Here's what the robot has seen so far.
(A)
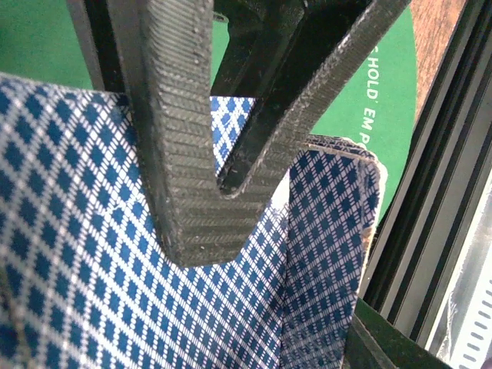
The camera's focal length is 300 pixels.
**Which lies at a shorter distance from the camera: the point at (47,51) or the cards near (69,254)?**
the cards near (69,254)

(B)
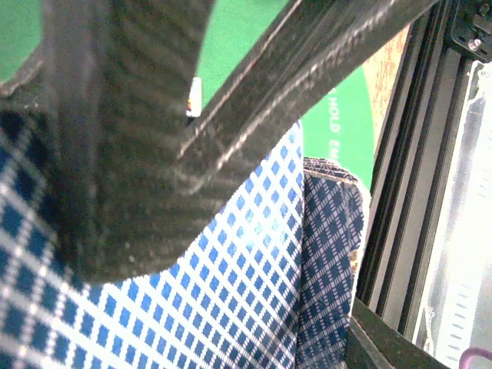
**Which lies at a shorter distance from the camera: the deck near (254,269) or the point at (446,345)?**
It looks like the deck near (254,269) is nearer.

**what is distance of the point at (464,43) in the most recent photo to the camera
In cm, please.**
Its depth is about 37.8 cm.

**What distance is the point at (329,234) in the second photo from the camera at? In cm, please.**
Estimated at 6.2 cm.

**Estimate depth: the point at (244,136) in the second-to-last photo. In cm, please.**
About 6.1 cm from the camera.

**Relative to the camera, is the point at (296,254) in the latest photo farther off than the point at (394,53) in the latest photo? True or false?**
False

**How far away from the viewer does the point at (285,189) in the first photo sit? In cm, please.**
Depth: 7.2 cm.

